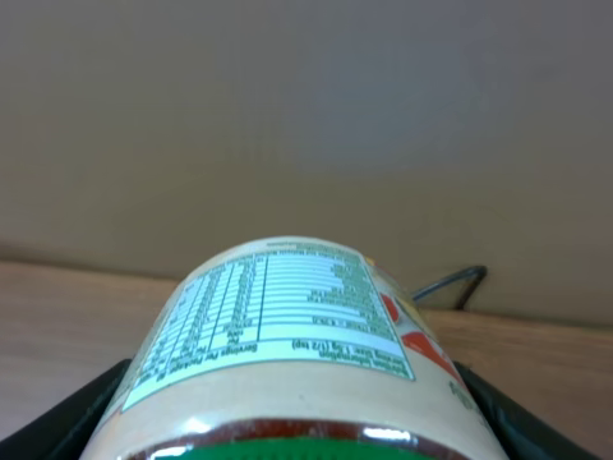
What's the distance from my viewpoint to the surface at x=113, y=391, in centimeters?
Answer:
7.4 centimeters
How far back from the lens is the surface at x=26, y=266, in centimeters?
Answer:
43.6 centimeters
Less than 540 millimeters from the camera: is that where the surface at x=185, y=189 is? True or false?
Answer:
True
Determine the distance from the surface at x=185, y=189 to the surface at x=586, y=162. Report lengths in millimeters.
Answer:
266 millimeters
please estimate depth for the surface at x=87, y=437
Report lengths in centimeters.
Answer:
6.6 centimeters
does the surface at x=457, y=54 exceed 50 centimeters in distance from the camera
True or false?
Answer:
False
